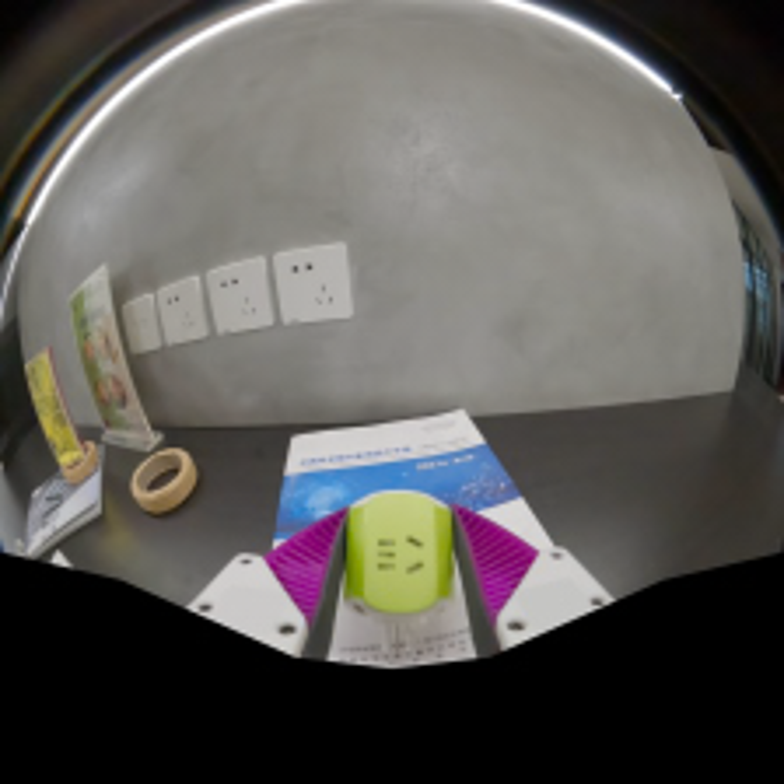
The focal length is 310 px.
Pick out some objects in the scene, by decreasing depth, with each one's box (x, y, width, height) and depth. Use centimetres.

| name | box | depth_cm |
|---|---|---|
| white wall socket | [122, 294, 39, 60] | 34.3 |
| white wall socket | [158, 276, 52, 70] | 33.7 |
| white wall socket | [206, 256, 67, 80] | 33.4 |
| white wall socket | [273, 245, 81, 81] | 33.1 |
| blue and white book | [276, 410, 277, 136] | 29.6 |
| beige tape roll | [130, 448, 66, 66] | 25.8 |

